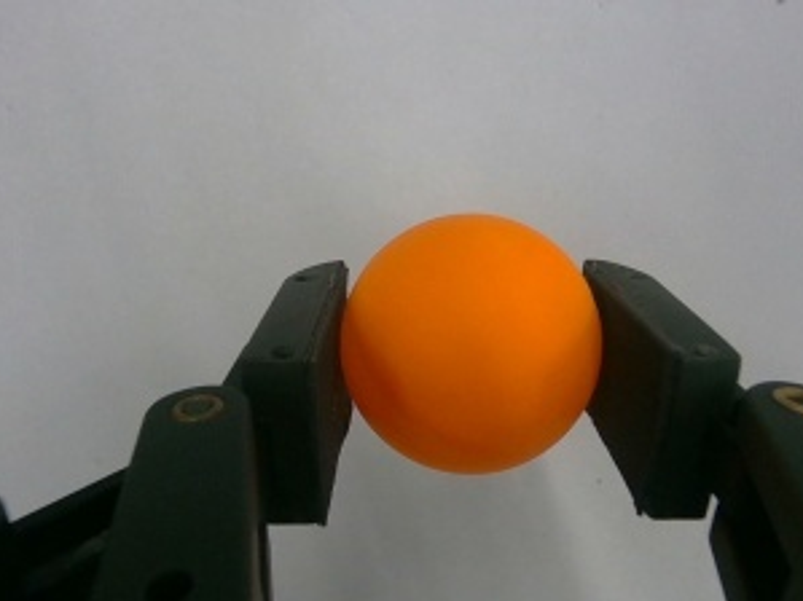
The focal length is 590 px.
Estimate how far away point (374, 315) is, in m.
0.09
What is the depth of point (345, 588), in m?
0.16
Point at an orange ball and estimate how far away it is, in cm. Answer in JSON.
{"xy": [468, 325], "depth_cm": 8.7}
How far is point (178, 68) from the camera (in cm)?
17.7
